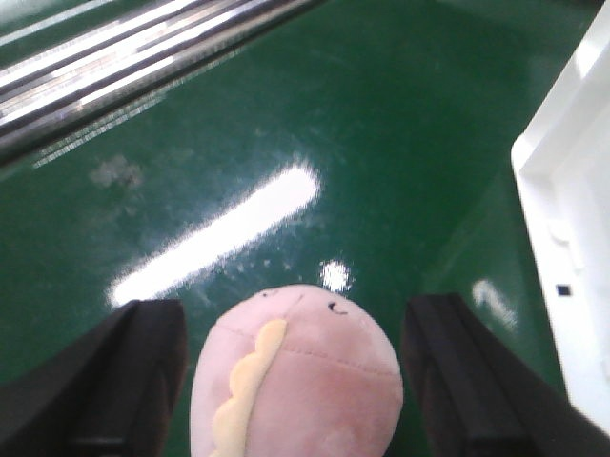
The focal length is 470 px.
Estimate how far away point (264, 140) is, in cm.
31.0
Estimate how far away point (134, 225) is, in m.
0.279
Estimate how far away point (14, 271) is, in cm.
26.6
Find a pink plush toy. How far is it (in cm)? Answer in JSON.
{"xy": [297, 376], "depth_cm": 16.1}
